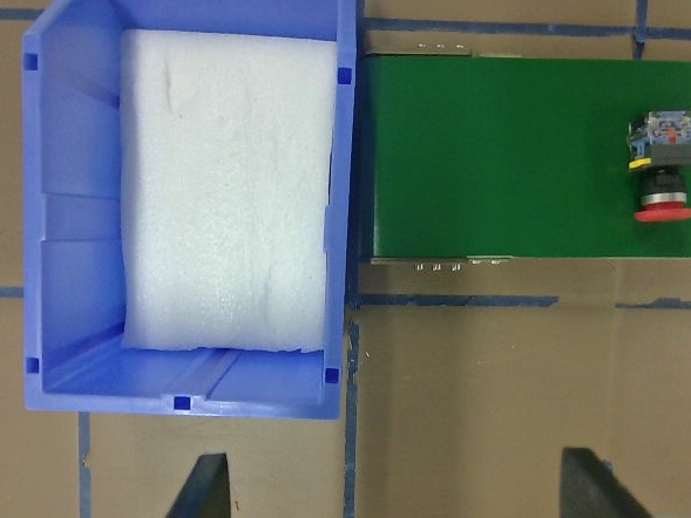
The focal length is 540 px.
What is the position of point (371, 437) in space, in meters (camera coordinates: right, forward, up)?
(0.023, 0.491, -0.163)

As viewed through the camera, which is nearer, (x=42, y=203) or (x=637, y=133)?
(x=42, y=203)

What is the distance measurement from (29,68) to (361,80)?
21.6cm

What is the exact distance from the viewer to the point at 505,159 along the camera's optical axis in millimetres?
406

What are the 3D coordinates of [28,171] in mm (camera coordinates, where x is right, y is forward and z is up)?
(-197, 339, 54)

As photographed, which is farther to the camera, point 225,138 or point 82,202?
point 225,138

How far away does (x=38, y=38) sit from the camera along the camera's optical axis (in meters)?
0.33

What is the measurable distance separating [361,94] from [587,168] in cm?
17.7

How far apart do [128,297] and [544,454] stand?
394mm

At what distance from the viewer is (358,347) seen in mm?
486

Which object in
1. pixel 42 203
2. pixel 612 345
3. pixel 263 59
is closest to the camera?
pixel 42 203

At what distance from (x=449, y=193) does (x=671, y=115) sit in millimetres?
168

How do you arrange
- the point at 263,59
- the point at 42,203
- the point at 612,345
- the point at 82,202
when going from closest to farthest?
the point at 42,203 < the point at 82,202 < the point at 263,59 < the point at 612,345

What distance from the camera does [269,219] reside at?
0.45 meters

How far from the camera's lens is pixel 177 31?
440 mm

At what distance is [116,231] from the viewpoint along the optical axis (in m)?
0.44

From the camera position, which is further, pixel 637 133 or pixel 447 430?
pixel 447 430

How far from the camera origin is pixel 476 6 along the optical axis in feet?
1.54

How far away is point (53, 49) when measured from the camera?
34.8cm

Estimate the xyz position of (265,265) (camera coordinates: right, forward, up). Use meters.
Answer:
(-0.066, 0.448, -0.005)

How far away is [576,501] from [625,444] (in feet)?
1.42

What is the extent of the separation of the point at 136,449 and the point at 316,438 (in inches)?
6.38

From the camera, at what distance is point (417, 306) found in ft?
1.59
